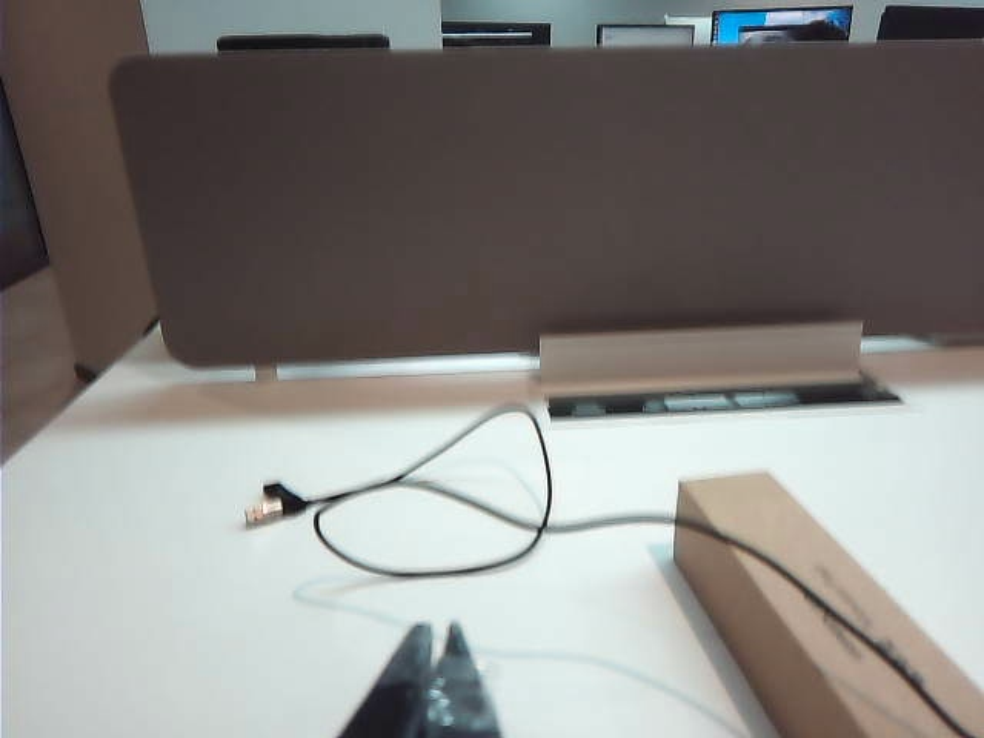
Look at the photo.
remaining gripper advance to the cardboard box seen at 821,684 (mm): 152
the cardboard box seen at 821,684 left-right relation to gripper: right
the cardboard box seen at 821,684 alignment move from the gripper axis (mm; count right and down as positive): [156, 208]
